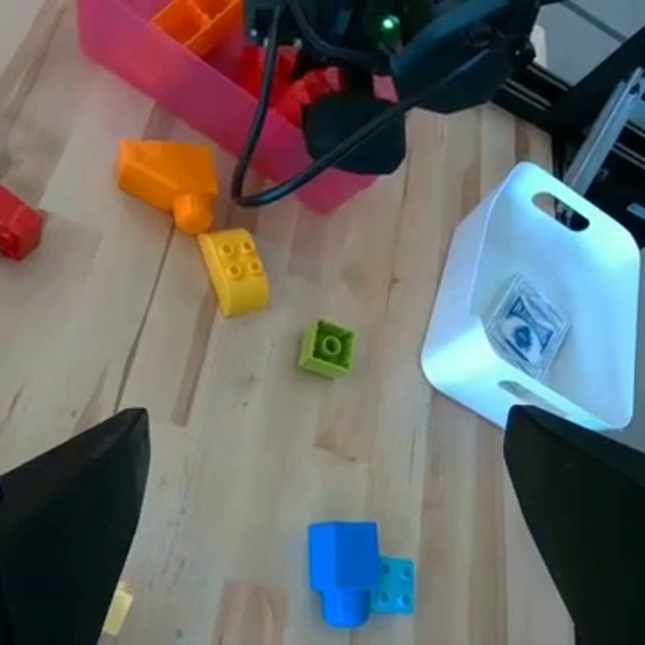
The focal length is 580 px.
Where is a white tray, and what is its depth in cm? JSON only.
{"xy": [592, 269], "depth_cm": 51.0}
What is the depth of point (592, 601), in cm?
8.3
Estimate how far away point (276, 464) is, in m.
0.377
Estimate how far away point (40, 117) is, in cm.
39.7
